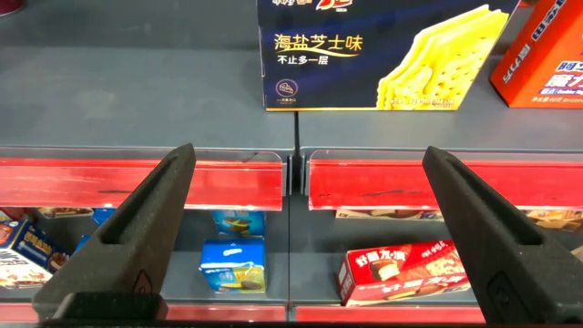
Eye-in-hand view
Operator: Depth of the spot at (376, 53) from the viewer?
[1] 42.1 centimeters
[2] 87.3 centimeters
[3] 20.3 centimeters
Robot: [3]
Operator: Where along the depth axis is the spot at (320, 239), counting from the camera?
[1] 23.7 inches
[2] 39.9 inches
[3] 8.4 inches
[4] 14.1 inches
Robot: [1]
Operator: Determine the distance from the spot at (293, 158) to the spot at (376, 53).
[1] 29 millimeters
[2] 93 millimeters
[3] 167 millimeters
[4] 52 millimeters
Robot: [2]
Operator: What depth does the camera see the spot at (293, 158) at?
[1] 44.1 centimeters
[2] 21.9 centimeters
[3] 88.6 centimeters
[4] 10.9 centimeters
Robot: [2]
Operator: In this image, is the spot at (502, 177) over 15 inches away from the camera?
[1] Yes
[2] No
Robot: [2]
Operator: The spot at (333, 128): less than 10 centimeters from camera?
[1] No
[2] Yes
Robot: [1]
